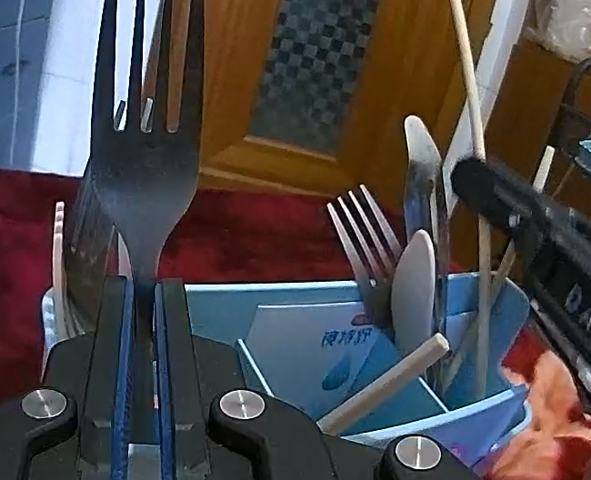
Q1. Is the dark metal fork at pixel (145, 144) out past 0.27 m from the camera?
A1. No

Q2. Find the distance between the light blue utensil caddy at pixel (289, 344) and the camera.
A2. About 0.196 m

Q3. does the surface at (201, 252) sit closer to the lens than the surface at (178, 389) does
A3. No

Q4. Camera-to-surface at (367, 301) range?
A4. About 0.201 m

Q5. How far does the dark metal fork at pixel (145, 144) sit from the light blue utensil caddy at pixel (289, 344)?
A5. About 0.096 m

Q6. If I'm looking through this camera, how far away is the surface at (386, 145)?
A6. About 1.508 m

